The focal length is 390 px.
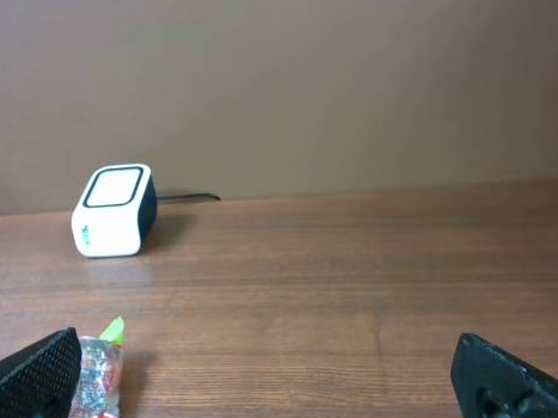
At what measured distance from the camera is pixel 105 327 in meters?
0.380

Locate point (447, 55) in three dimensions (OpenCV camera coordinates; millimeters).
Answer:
(228, -208, 528)

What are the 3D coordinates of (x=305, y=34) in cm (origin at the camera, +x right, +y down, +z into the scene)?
(3.5, -23.6, 52.1)

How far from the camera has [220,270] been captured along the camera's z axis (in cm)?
45.7

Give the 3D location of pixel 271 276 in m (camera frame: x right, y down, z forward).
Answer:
(-0.008, 0.076, 0.440)

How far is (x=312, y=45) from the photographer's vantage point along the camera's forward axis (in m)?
0.528

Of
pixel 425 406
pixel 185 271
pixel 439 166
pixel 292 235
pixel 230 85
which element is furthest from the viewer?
pixel 439 166

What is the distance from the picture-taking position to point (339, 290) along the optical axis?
1.333ft

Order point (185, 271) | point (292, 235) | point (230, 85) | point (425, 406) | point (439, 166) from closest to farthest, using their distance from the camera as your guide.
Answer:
point (425, 406)
point (185, 271)
point (292, 235)
point (230, 85)
point (439, 166)

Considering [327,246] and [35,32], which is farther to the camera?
[35,32]

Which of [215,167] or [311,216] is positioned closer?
[311,216]

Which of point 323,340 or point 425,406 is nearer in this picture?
point 425,406

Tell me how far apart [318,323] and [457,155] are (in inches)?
14.82

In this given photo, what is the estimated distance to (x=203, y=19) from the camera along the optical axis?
1.696 feet

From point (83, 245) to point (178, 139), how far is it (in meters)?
0.211

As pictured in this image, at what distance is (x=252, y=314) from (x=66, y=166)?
44.1 centimetres

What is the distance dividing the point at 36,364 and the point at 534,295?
426mm

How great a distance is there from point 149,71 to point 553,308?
0.560m

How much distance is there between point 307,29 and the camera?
1.703 ft

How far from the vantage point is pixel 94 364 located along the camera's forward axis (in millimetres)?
294

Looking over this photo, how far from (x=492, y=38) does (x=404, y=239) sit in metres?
0.294

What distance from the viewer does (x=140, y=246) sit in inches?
20.54

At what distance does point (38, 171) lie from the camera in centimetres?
63.0
